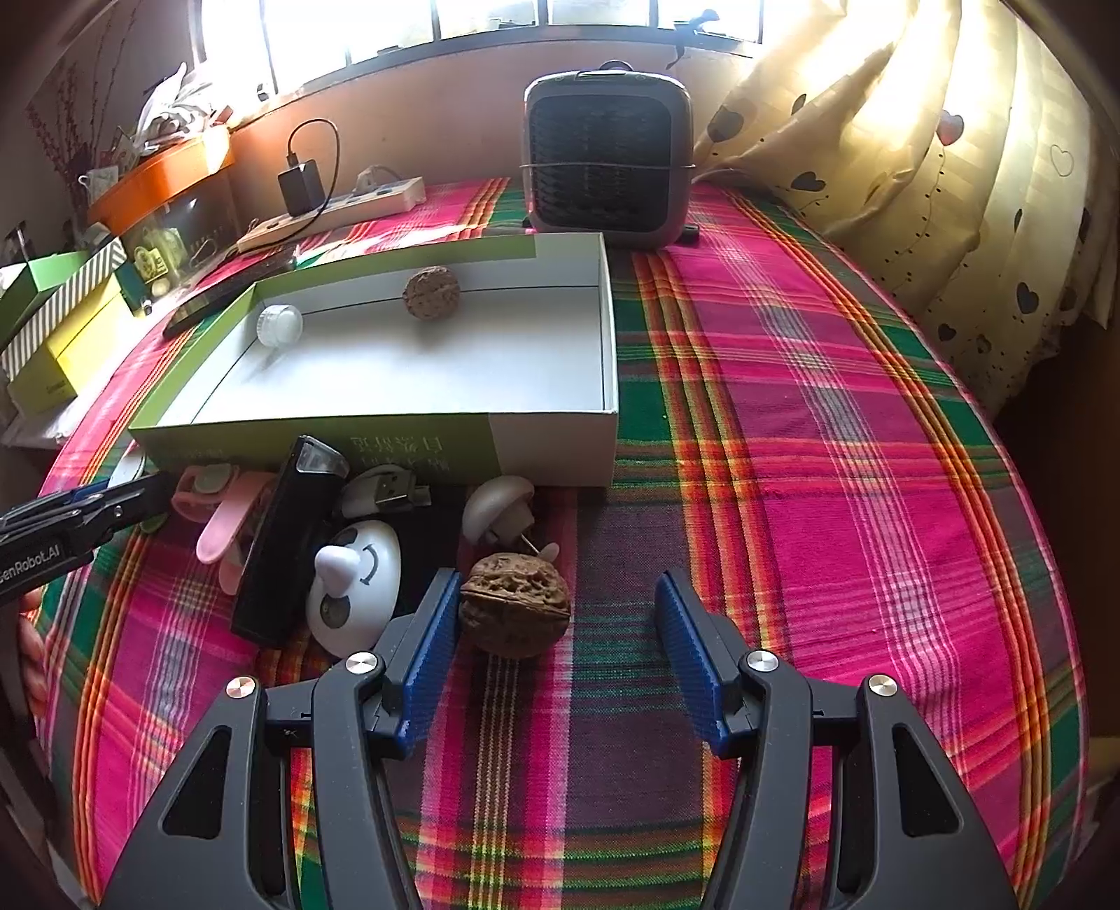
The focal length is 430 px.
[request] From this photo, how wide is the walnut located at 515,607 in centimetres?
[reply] 2.8 cm
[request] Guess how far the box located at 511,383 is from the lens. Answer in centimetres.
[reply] 18.5 cm
